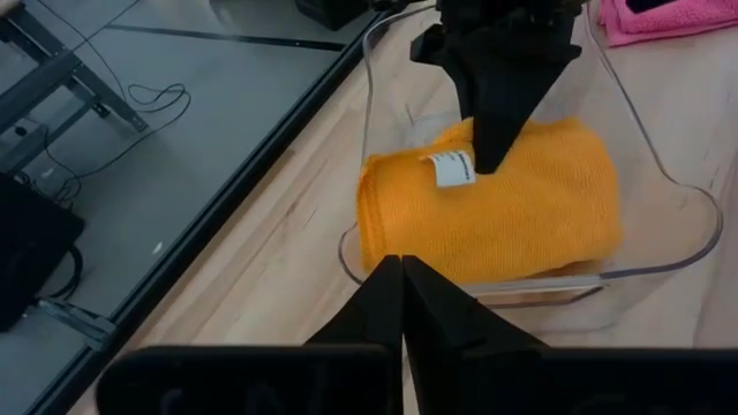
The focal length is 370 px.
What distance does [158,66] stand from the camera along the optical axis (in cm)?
281.4

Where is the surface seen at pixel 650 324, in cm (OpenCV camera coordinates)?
(17.1, 6.9, 22.6)

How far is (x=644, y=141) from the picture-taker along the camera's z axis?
297 mm

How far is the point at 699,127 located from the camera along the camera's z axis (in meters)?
0.290

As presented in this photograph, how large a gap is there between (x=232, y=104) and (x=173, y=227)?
84.7cm

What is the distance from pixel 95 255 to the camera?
177.2 cm

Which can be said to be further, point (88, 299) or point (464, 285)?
point (88, 299)

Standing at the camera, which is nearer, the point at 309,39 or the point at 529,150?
the point at 529,150

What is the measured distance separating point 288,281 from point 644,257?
10.58 inches

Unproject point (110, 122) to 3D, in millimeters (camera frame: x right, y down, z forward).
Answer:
(-1776, -599, 2508)

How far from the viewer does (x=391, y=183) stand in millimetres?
210

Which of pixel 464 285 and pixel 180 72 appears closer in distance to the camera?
pixel 464 285

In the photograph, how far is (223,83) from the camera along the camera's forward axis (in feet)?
7.742

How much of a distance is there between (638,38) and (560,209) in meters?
0.256

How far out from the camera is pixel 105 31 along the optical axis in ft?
11.758

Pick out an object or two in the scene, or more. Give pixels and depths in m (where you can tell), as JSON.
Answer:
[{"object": "folded orange microfiber towel", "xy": [507, 213], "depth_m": 0.218}, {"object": "clear plastic tub", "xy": [652, 163]}, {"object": "white label", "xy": [452, 168], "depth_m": 0.209}]

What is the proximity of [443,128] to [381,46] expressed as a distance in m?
0.194

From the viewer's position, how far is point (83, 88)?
227.4cm
